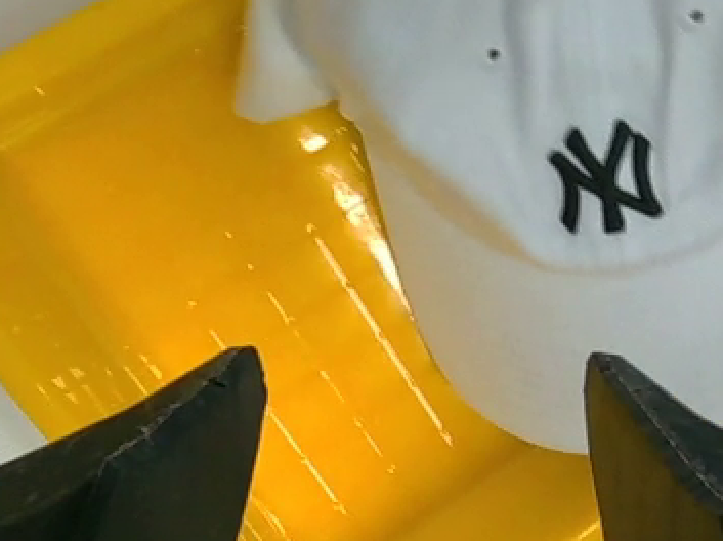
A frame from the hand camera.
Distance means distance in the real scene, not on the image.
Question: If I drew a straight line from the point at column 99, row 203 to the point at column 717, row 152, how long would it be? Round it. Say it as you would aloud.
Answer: Twenty-one centimetres

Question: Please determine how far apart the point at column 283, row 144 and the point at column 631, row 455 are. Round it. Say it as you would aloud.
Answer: Twenty-two centimetres

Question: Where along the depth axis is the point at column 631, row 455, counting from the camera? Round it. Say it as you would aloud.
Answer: Eleven centimetres

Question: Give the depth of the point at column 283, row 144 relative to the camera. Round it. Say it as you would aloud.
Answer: Thirty-one centimetres

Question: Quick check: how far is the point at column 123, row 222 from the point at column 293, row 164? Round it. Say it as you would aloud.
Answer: Seven centimetres

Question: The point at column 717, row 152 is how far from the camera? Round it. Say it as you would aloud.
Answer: Twenty-five centimetres

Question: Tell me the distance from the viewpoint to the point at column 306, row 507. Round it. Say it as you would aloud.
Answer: Thirty-four centimetres

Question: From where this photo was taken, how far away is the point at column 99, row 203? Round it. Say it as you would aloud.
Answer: Thirty centimetres

